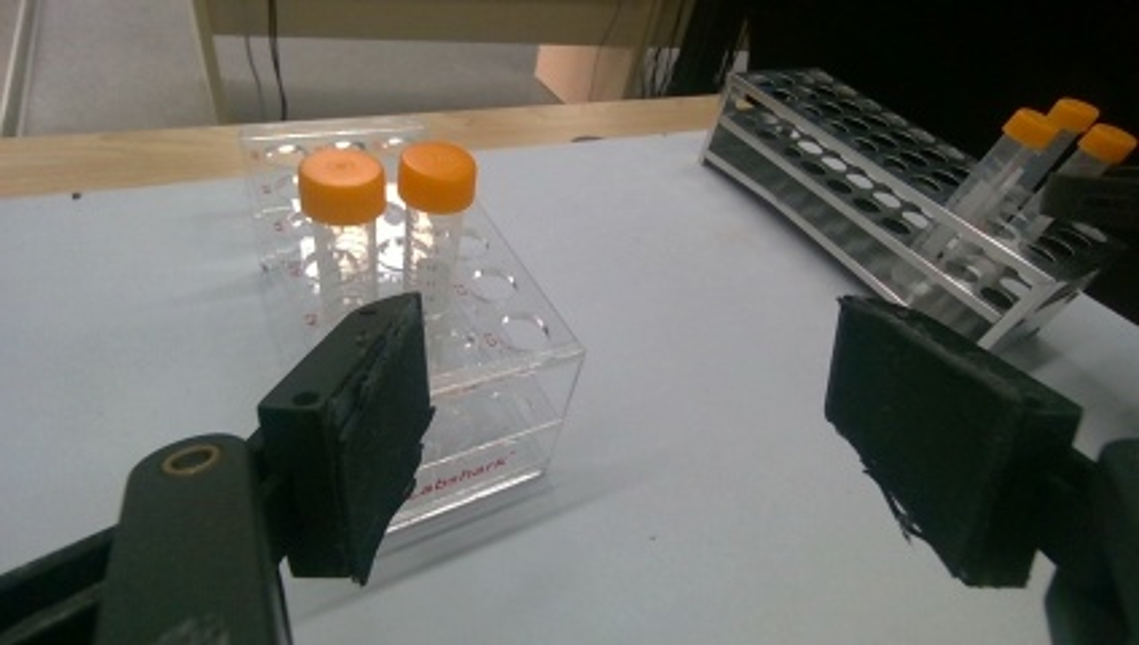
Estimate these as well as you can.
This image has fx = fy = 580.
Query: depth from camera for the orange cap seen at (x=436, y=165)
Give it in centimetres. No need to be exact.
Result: 15 cm
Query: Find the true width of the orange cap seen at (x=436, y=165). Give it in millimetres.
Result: 20 mm
